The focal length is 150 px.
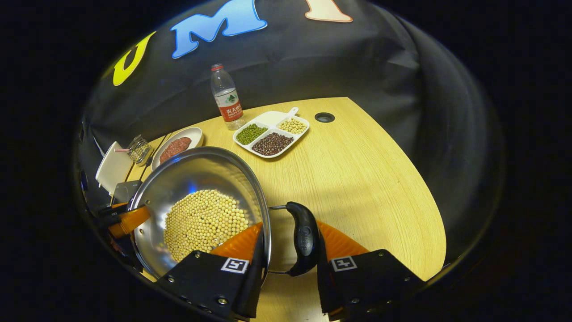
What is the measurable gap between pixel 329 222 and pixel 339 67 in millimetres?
500

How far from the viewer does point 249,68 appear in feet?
1.136

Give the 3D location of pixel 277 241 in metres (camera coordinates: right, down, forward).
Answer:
(-0.012, 0.119, 0.169)

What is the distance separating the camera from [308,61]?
33.7cm

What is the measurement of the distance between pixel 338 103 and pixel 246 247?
1.558 feet

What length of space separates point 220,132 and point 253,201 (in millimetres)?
319

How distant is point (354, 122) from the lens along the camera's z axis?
0.324 metres

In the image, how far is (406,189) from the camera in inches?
6.98

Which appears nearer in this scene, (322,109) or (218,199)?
(218,199)

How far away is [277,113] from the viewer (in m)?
0.375

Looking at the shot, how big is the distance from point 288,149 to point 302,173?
0.250 feet

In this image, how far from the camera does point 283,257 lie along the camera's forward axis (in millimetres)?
151

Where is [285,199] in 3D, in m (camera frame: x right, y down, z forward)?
(-0.001, 0.062, 0.216)

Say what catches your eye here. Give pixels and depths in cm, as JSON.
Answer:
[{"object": "pot", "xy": [201, 174], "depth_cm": 21.9}]

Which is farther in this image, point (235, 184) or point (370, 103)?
point (370, 103)

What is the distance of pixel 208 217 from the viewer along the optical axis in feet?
0.614

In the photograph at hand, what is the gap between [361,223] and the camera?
0.543 feet

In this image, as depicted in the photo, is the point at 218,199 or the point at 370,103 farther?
the point at 370,103
